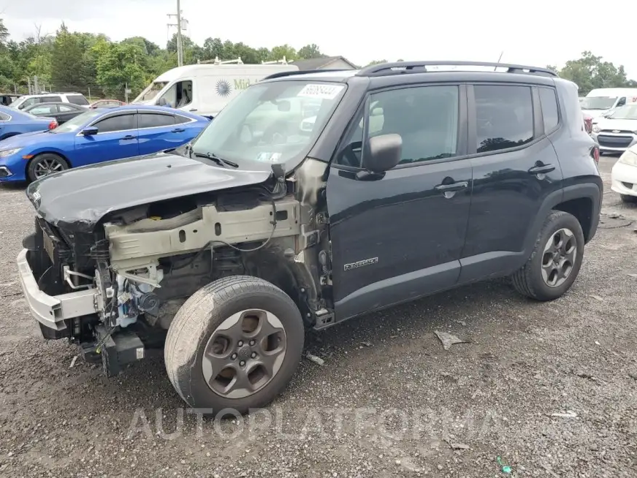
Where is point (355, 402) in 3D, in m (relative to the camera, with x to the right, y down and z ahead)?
(0.22, 0.98, 3.19)

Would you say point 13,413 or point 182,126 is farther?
point 182,126

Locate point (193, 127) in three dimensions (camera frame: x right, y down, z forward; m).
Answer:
(-2.48, -2.21, 10.52)

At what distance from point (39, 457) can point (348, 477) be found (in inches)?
61.4

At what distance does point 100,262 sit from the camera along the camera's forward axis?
273 cm

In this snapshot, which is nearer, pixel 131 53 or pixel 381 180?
pixel 381 180

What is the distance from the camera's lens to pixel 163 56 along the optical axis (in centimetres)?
7254

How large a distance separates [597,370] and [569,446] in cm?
100

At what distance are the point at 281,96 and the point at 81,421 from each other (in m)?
2.45

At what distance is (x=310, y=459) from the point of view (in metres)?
2.72

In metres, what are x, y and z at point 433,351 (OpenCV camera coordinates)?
(0.83, 0.81, 3.83)

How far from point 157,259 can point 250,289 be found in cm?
52

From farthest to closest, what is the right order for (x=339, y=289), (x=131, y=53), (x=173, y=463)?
1. (x=131, y=53)
2. (x=339, y=289)
3. (x=173, y=463)

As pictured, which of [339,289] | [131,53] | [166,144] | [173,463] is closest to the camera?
[173,463]

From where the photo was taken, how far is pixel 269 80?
4.16m

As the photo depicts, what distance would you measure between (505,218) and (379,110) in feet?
4.52

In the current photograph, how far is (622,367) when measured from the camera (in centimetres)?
366

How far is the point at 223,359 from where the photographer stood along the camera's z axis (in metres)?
2.91

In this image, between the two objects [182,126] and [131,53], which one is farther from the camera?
[131,53]

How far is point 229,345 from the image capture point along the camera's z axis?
293cm

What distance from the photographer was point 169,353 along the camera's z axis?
2.85 metres

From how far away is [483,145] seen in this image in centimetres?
390

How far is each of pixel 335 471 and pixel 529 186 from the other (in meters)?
2.65
